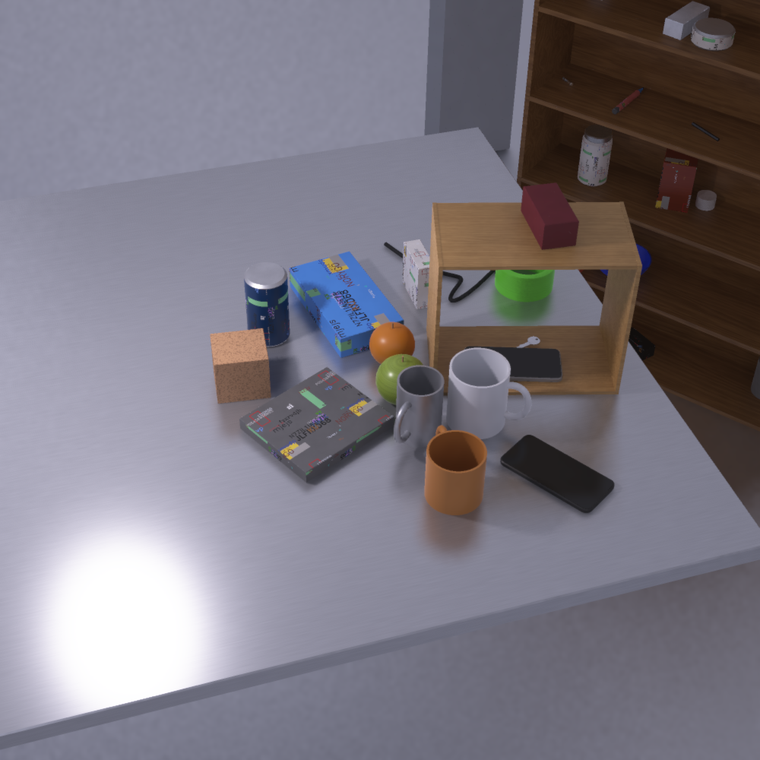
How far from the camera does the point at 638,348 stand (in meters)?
3.220

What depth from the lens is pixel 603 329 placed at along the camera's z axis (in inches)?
79.91

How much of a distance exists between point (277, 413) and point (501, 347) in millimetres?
375

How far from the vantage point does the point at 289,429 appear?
1.851 meters

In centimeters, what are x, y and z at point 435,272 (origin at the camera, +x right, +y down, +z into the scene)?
(7.9, -15.4, 185.0)

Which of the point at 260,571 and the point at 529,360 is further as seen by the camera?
the point at 529,360

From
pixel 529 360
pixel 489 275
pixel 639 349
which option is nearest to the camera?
pixel 529 360

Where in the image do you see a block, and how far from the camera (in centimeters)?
[549, 216], 179.6 centimeters

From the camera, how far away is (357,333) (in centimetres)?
198.4

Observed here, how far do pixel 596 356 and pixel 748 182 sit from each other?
3.694 feet

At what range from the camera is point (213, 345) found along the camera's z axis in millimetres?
1900

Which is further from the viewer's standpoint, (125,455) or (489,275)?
(489,275)

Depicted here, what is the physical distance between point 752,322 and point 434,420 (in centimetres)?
142.6

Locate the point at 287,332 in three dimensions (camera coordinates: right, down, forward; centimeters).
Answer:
(-14.5, -7.4, 201.9)

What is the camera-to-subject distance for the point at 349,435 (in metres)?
1.843

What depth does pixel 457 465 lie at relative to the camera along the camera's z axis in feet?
5.925

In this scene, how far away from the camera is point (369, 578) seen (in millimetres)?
1676

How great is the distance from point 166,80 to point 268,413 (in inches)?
104.97
